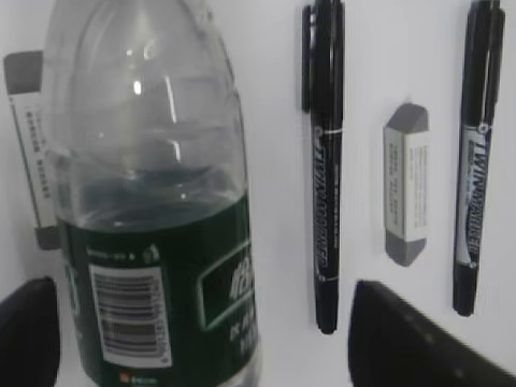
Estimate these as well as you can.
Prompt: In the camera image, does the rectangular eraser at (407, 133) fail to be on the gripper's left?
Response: yes

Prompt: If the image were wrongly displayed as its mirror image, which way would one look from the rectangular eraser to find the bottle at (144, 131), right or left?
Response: right

